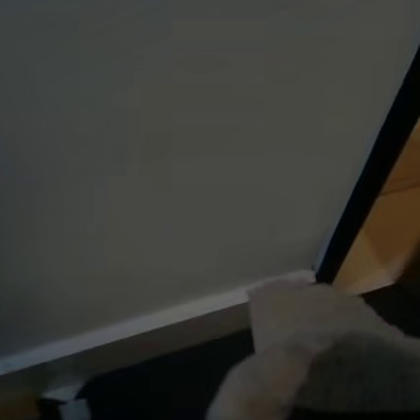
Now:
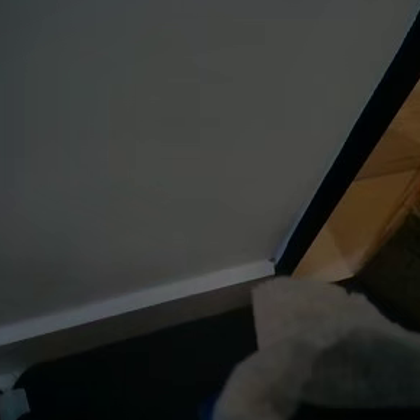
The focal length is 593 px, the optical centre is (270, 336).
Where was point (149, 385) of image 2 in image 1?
[200, 393]
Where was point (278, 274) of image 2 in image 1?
[318, 282]
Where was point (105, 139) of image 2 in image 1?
[149, 155]
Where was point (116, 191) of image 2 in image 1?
[161, 204]
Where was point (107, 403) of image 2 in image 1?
[161, 410]
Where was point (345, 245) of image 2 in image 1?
[384, 254]
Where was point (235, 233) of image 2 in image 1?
[274, 243]
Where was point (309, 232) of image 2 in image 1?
[345, 239]
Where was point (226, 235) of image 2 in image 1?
[266, 244]
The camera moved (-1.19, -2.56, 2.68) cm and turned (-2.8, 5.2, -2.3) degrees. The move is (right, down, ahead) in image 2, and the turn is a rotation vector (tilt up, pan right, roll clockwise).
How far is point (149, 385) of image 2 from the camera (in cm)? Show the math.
Same point in image 1: (200, 393)
Lens distortion: small
Without the rotation = (200, 393) rotated by (2.8, -5.2, 2.3) degrees = (143, 361)
Parallax in y = 361 - 385 = -24 px
Pixels from centre = 361 - 336 = 25 px
Depth = (focal length × move down - pixels from centre × move ahead) / parallax = (593 × (-2.56) - 25 × 2.68) / (-24) = (-1518.08 - 67) / (-24) = -1585.08 / (-24) = 66.0 cm
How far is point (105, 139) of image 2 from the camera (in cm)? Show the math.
Same point in image 1: (149, 155)
Lens distortion: small
Without the rotation = (149, 155) rotated by (2.8, -5.2, 2.3) degrees = (98, 112)
Parallax in y = 112 - 139 = -27 px
Pixels from centre = 112 - 336 = -224 px
Depth = (focal length × move down - pixels from centre × move ahead) / parallax = (593 × (-2.56) - (-224) × 2.68) / (-27) = (-1518.08 - (-600.32)) / (-27) = -917.76 / (-27) = 34.0 cm
